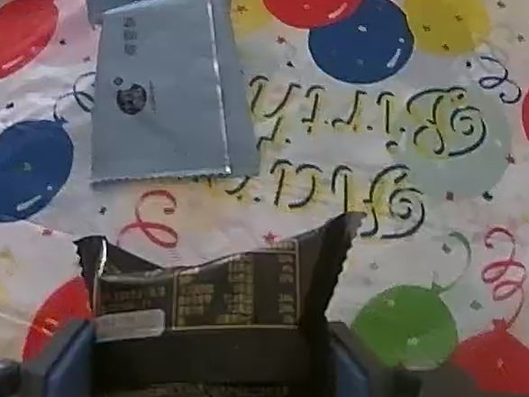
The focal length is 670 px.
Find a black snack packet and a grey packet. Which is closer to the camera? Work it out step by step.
Black snack packet: at (231, 331), depth ≈ 12.8 cm
Grey packet: at (170, 112), depth ≈ 24.0 cm
Depths: 12.8 < 24.0
Closer: black snack packet
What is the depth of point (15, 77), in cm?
27.3
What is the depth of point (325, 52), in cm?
26.1
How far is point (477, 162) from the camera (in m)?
0.23
